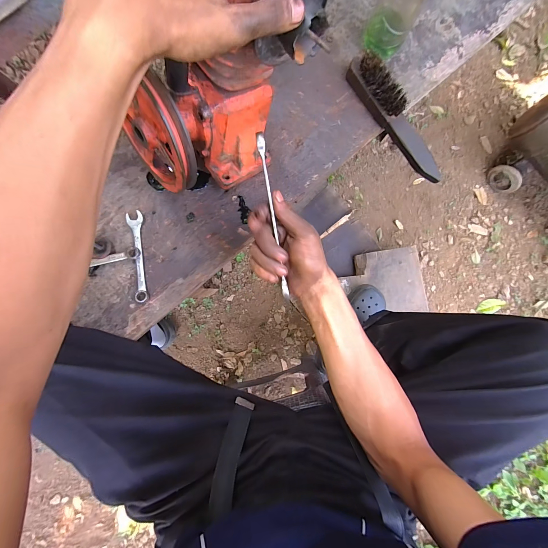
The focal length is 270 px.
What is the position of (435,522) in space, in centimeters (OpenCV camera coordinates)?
(14.8, 22.8, 24.5)

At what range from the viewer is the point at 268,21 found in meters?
0.193

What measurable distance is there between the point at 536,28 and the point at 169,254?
1384mm

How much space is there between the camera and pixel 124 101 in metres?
0.173

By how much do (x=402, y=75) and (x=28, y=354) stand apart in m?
0.607

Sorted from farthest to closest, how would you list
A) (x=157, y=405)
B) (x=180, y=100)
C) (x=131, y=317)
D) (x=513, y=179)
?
(x=513, y=179) → (x=131, y=317) → (x=157, y=405) → (x=180, y=100)

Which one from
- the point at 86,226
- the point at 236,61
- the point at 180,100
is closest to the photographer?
the point at 86,226

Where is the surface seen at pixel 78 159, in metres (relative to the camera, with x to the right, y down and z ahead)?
(-0.112, -0.065, 0.153)

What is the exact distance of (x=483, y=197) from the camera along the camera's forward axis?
2.946ft

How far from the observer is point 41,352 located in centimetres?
15.7

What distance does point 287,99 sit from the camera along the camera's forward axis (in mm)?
444

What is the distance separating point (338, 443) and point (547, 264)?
986 mm

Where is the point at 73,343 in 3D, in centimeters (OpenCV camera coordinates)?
(-25.3, 8.8, 33.9)

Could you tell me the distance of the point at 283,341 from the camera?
33.79 inches

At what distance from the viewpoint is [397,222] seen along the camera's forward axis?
889 mm

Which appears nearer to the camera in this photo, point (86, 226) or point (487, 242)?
point (86, 226)

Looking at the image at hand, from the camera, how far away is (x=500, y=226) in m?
0.895

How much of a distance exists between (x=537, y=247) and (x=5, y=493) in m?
1.273

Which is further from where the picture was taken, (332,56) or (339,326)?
(332,56)

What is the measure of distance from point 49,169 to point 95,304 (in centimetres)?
33.8

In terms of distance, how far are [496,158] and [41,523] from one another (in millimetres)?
1806

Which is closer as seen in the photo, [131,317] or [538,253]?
[131,317]

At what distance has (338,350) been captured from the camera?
1.096ft
